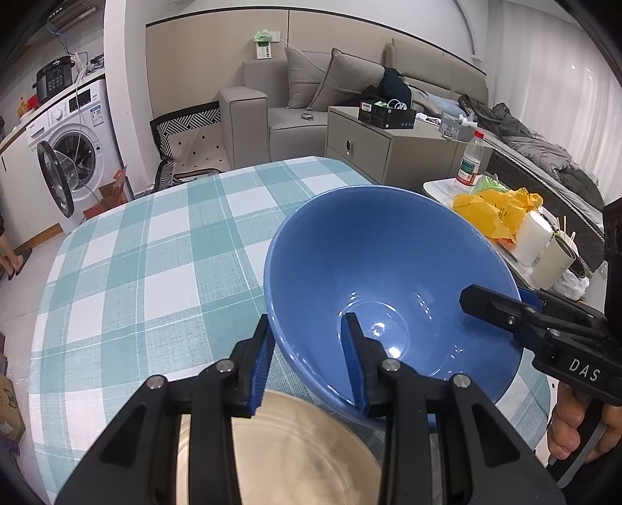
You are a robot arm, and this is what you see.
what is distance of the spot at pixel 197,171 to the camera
146.3 centimetres
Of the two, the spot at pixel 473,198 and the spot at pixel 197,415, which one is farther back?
the spot at pixel 473,198
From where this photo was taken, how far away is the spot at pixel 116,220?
36.1 centimetres
